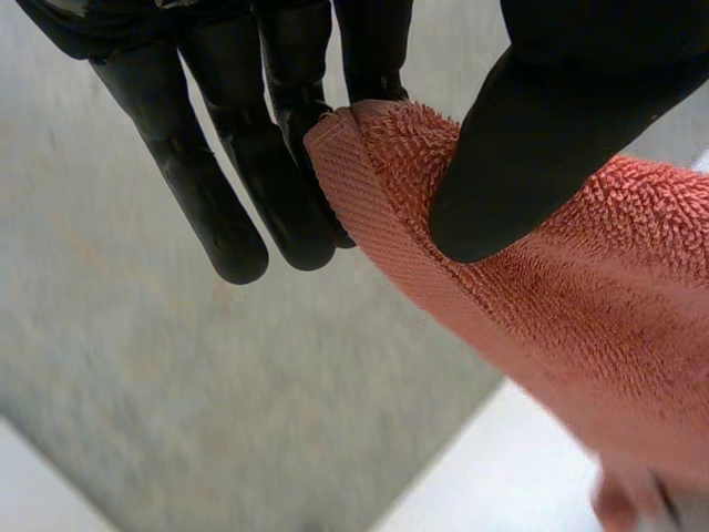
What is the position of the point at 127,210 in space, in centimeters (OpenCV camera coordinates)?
(-33.5, -8.8, 63.6)

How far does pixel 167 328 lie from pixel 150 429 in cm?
14.4

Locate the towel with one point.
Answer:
(554, 311)

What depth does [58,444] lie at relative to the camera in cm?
59.3

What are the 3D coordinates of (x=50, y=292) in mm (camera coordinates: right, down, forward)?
(-431, 32, 609)

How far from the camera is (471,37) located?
29.95 inches

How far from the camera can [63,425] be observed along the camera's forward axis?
0.596 m

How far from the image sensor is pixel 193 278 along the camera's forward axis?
0.643 m

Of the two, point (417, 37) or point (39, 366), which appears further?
point (417, 37)

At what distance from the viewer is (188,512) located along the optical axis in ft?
2.011

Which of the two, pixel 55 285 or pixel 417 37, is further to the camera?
pixel 417 37

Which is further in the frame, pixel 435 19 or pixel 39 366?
pixel 435 19

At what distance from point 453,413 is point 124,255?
1.823 ft

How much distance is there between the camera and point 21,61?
24.83 inches

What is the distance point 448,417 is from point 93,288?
1.857ft

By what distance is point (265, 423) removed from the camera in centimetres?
64.1

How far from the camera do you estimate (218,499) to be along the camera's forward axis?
0.621 meters

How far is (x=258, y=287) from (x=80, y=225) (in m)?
0.269
